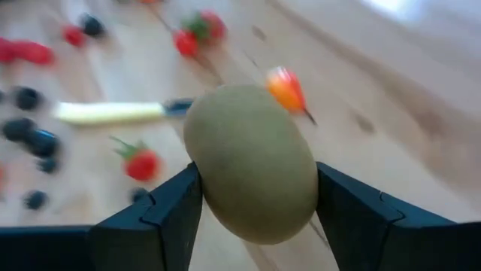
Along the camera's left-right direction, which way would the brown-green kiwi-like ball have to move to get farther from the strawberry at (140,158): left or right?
right
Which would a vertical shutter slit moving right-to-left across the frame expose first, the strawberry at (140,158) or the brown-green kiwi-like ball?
the brown-green kiwi-like ball
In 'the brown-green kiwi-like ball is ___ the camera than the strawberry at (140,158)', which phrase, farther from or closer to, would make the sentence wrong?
farther from
